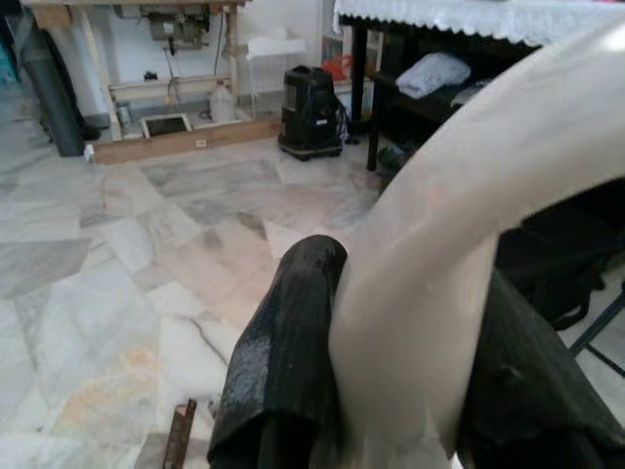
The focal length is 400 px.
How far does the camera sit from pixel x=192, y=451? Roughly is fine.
79cm.

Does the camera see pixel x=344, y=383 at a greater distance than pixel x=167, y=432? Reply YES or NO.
NO.

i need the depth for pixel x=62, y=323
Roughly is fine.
105cm.

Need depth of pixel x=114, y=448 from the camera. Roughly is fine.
79cm.

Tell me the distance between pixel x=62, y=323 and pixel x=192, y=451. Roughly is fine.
54cm.

